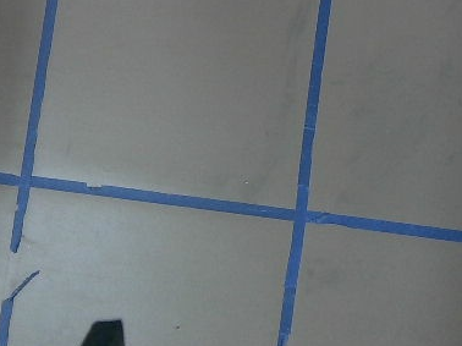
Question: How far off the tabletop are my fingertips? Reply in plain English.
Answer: The tips are 33.5 centimeters up.

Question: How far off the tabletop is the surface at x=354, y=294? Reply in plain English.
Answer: It's 0.0 centimeters up.

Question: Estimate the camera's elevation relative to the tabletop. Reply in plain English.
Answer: The camera is at 49.8 centimeters.

